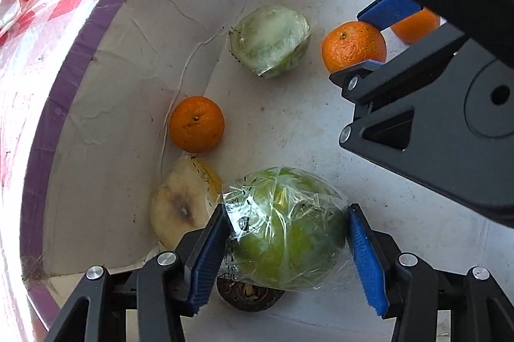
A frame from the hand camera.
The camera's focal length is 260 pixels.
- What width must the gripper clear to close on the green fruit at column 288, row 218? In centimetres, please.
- 4.7 cm
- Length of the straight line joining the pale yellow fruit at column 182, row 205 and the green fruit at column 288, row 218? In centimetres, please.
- 7.9 cm
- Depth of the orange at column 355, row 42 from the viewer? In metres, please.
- 0.134 m
